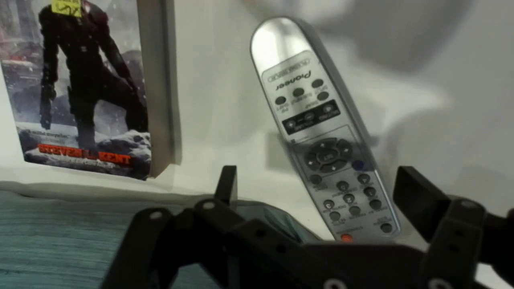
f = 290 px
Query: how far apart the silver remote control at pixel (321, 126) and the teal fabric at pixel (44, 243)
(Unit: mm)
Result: 184 millimeters
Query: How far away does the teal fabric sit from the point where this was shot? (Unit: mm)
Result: 181 millimeters
